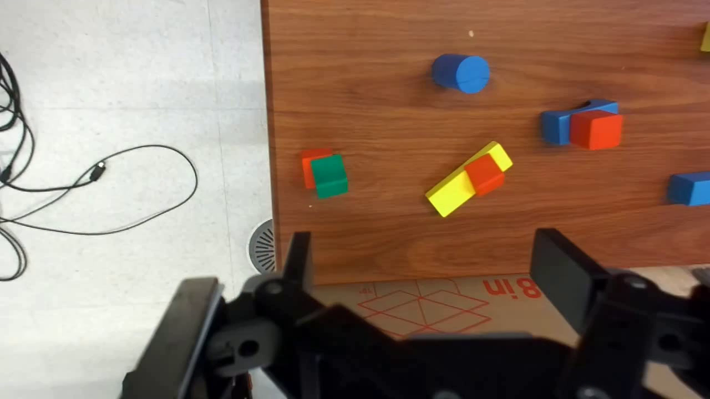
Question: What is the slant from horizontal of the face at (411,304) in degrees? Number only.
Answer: 72

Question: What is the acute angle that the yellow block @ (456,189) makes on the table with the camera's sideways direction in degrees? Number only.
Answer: 40

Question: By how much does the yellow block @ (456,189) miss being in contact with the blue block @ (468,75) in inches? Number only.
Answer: 3.0

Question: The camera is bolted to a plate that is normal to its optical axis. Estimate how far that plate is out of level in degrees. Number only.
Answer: 23

